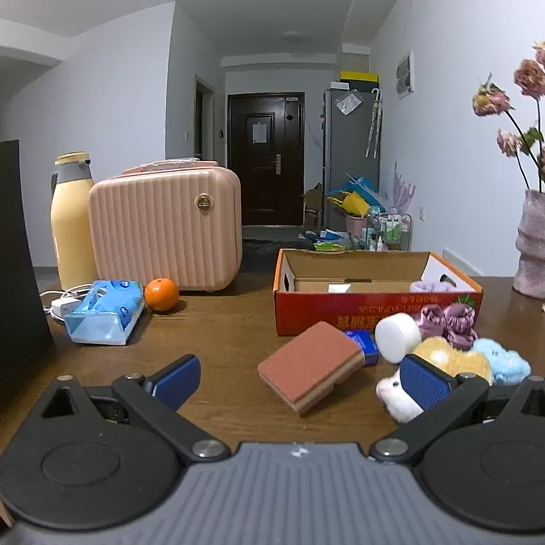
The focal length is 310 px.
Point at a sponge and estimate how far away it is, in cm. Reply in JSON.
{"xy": [313, 371], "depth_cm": 31.3}
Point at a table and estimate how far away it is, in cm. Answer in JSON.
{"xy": [219, 336], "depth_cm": 45.2}
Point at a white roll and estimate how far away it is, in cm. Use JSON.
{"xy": [397, 336], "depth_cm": 37.3}
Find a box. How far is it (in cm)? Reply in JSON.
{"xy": [378, 302], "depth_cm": 43.6}
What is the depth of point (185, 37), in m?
2.33
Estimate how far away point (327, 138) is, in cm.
286.0
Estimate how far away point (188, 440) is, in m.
0.06
